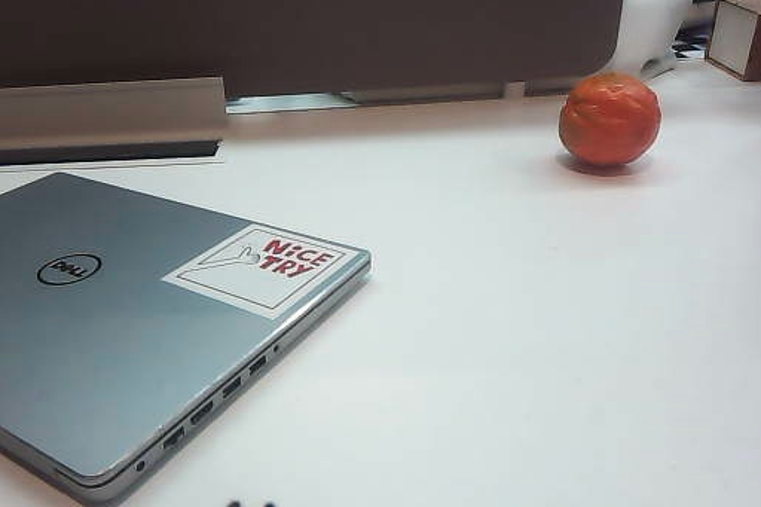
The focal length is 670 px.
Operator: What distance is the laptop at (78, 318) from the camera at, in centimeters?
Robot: approximately 38.6 centimeters
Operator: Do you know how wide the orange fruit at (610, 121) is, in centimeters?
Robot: approximately 7.4 centimeters
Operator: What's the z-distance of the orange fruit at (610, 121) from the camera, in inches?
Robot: approximately 21.0 inches
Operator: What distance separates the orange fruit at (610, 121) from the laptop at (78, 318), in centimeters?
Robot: approximately 42.1 centimeters
